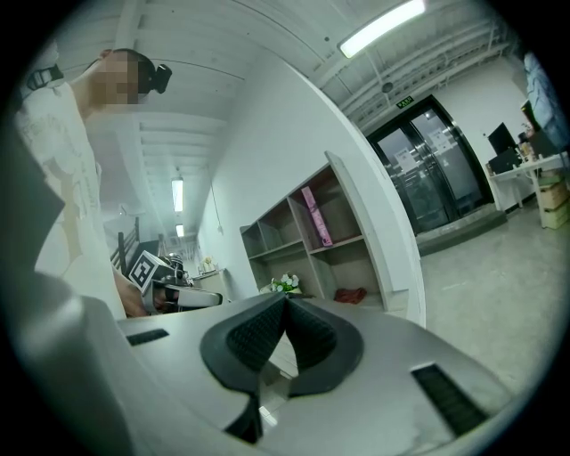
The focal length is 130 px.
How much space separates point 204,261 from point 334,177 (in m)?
2.663

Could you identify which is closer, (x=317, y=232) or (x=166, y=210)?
(x=317, y=232)

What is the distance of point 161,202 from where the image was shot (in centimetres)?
245.7

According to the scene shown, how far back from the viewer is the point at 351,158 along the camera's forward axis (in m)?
0.500

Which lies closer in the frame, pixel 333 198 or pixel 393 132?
pixel 333 198

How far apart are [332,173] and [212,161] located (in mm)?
2217

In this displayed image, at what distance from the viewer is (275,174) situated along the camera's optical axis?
865 millimetres

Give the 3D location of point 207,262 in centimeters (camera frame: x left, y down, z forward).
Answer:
(151.1, 73.1, 230.8)

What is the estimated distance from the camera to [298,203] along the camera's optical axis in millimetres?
646

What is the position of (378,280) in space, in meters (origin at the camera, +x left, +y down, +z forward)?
(-0.301, 0.184, 0.365)

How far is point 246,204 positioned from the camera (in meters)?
1.229

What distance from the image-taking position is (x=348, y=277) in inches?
22.80

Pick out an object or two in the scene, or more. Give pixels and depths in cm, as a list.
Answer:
- pink book (316, 217): 49.5 cm

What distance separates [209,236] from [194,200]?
1.157 metres

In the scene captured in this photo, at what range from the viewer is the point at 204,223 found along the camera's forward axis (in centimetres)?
295.3

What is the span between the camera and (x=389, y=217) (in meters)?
0.431

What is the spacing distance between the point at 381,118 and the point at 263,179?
2.838 metres

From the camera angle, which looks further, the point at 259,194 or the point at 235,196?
the point at 235,196
